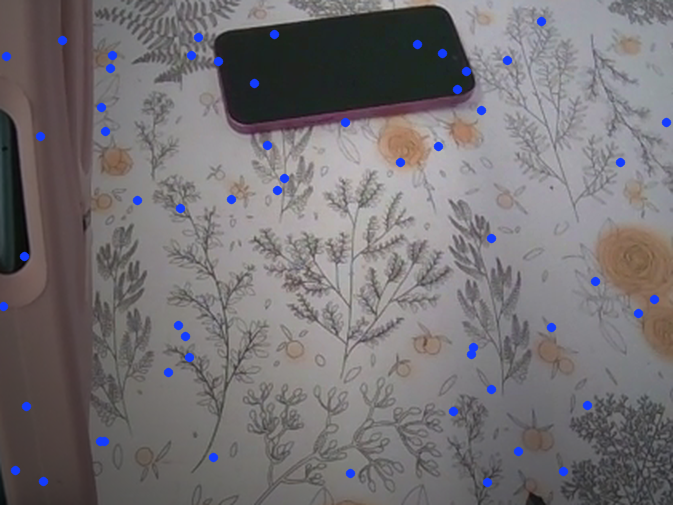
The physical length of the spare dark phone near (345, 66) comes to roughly 147 millimeters.
